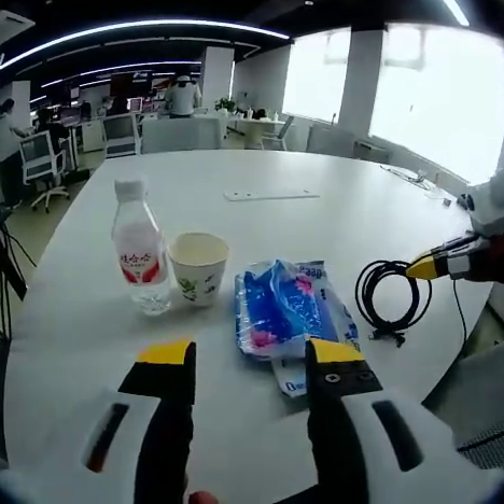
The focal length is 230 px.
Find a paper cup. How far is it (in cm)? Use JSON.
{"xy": [198, 267], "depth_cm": 24.3}
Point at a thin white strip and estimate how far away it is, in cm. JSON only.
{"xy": [271, 194], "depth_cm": 63.4}
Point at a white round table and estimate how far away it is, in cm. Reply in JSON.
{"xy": [277, 224], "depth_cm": 49.4}
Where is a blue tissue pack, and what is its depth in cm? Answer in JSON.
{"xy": [288, 310], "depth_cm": 24.6}
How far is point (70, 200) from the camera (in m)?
2.098
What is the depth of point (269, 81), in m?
4.269
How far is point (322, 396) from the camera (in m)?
0.067
